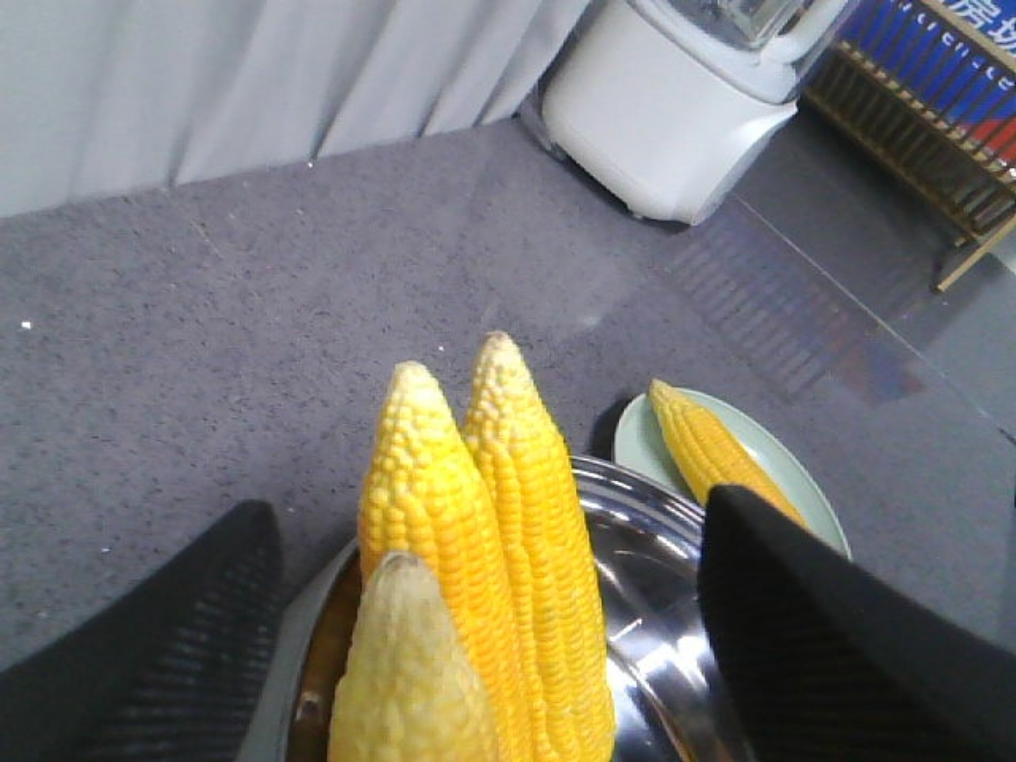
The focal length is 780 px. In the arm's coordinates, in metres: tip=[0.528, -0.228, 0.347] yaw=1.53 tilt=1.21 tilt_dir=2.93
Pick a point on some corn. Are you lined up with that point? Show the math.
Corn: at (516, 445)
Spot straight below the gripper: below the image
Gap right in the image ≈ 0.054 m
Gap up in the image ≈ 0.100 m
Image right, in the arm's axes = (cos(yaw), sin(yaw)) = (cos(1.53), sin(1.53)) = (0.041, 0.999)
Image up, in the arm's axes = (-sin(yaw), cos(yaw)) = (-0.999, 0.041)
Move = gap right × image right + gap up × image up = 0.054 × (0.041, 0.999) + 0.100 × (-0.999, 0.041) = (-0.098, 0.058) m
New position = tip + move = (0.528, -0.228) + (-0.098, 0.058) = (0.430, -0.170) m
Length of the move = √((-0.098)² + 0.058²) = 0.114 m
Lined up (within 0.02 m)? 0.114 ≥ 0.02, so no
